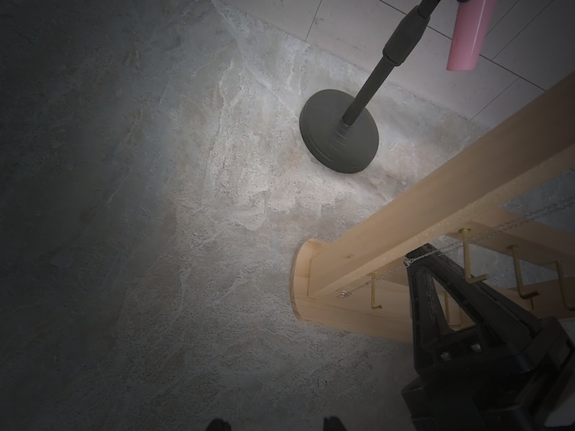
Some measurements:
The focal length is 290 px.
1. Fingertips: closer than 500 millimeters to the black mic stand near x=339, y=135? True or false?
true
